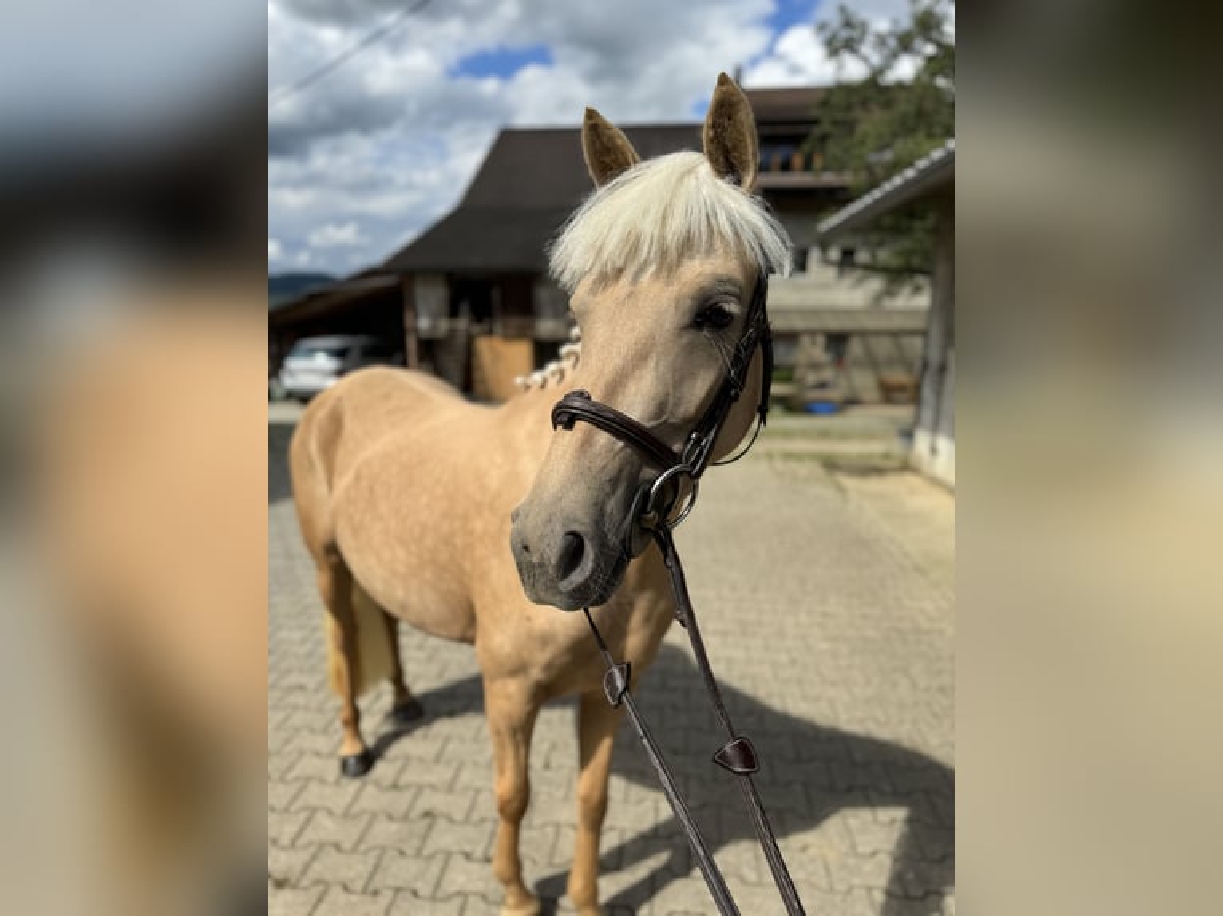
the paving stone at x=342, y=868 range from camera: 224cm
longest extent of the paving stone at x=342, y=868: 20cm
